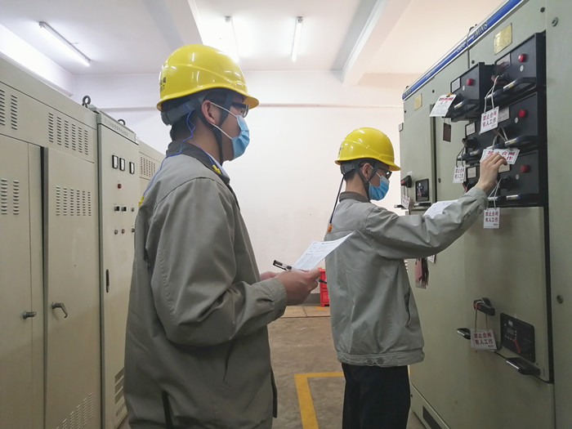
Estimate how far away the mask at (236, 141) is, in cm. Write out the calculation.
Edge pixels: (214, 104), (241, 156)
Physical span ~ 16.7 cm
Span in the image = sqrt((241 - 214)**2 + (156 - 104)**2) = 59 px
Focal length ~ 450 px
Distance = focal length * physical span / span in the image = 450 * 16.7 / 59 = 127.4 cm
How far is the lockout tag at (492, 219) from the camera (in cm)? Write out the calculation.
Edge pixels: (491, 207), (491, 229)
Physical span ~ 8.4 cm
Span in the image = 229 - 207 = 22 px
Distance = focal length * physical span / span in the image = 450 * 8.4 / 22 = 171.8 cm
